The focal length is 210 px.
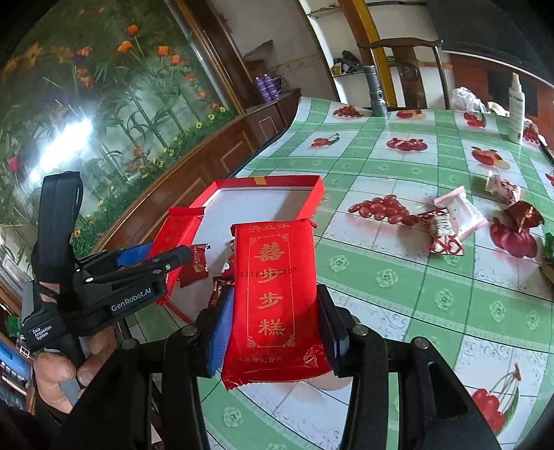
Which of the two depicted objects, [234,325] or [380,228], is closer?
[234,325]

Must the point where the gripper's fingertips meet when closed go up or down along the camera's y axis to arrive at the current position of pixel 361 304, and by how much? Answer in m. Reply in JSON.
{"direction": "down", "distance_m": 0.031}

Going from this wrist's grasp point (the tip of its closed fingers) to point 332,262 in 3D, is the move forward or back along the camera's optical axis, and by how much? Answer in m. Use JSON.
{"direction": "forward", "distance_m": 0.107}

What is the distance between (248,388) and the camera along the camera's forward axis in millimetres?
168

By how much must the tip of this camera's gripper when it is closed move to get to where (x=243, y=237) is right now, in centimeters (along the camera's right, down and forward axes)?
(-2.0, -3.5, 0.1)

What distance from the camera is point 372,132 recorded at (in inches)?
16.70

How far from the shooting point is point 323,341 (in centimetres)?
8.3

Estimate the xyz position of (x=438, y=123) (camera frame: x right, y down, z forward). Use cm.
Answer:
(40.6, -27.6, 35.8)

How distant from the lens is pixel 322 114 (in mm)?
575

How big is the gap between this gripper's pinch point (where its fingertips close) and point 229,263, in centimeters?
13.9

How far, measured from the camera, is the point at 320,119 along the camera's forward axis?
1.873 ft

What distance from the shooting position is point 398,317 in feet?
0.531

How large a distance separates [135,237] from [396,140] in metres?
1.111

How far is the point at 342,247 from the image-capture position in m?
0.244

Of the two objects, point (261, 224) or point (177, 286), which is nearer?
point (261, 224)

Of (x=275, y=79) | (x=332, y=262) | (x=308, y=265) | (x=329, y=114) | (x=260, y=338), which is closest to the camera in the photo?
(x=260, y=338)

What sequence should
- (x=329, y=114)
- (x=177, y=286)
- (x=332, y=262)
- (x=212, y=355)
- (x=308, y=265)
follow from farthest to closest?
1. (x=329, y=114)
2. (x=177, y=286)
3. (x=332, y=262)
4. (x=308, y=265)
5. (x=212, y=355)

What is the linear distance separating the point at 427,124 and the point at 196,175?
1115 millimetres

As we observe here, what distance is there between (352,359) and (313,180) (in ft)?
0.934

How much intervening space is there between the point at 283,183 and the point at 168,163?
938 mm

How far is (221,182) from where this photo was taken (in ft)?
1.480

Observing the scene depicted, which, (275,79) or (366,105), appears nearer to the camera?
(366,105)

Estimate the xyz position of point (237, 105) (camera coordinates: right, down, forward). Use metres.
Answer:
(-0.253, -0.895, 1.268)

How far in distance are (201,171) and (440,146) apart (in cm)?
114.6

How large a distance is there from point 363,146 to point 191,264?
1.291 feet

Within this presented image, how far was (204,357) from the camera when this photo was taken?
0.063 m

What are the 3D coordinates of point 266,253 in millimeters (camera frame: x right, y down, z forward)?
(-5, 11, 121)
